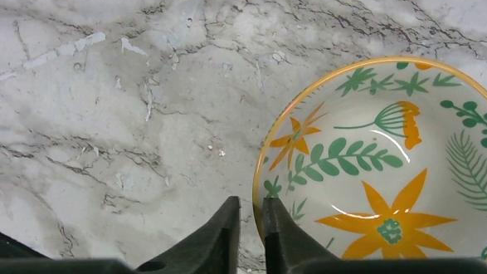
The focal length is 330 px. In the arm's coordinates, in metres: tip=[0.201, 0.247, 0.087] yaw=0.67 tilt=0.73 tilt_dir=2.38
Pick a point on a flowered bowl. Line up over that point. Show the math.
Flowered bowl: pixel (392, 160)
Spot straight below the gripper: (252, 202)
Gap right in the picture: about 0.074 m
Gap up in the picture: about 0.013 m
Picture right, in the arm's axes = (cos(yaw), sin(yaw)) = (cos(0.67), sin(0.67)) = (0.784, 0.621)
Picture up, in the arm's axes = (-sin(yaw), cos(yaw)) = (-0.621, 0.784)
Move = gap right * picture right + gap up * picture up = 0.074 * (0.784, 0.621) + 0.013 * (-0.621, 0.784) = (0.050, 0.056) m
New position = tip + move = (0.201, 0.247) + (0.050, 0.056) = (0.251, 0.303) m
Length of the move = sqrt(0.050^2 + 0.056^2) = 0.075 m
Already lined up (within 0.02 m)? 0.075 >= 0.02, so no
